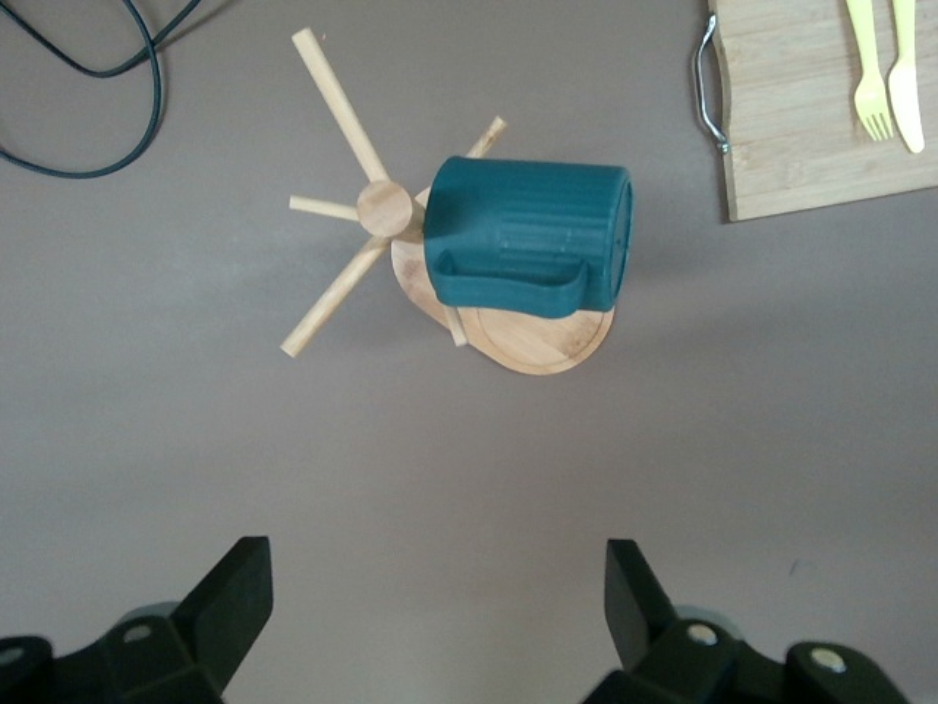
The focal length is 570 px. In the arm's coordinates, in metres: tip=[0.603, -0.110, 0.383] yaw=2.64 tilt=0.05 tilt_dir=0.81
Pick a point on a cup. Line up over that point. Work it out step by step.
Cup: at (534, 229)
Spot straight below the gripper: (468, 368)
Offset right in the picture ≈ 0.041 m
Offset up in the picture ≈ 0.108 m
Picture right, in the arm's axes = (cos(yaw), sin(yaw)) = (cos(2.64), sin(2.64)) = (-0.877, 0.481)
Picture up, in the arm's axes = (-sin(yaw), cos(yaw)) = (-0.481, -0.877)
Move = offset right × picture right + offset up × picture up = 0.041 × (-0.877, 0.481) + 0.108 × (-0.481, -0.877) = (-0.088, -0.075) m
Goal = tip + move = (0.603, -0.110) + (-0.088, -0.075) = (0.515, -0.185) m
Length of the move = √((-0.088)² + (-0.075)²) = 0.116 m
Lined up before the move (within 0.02 m)? 0.116 ≥ 0.02, so no
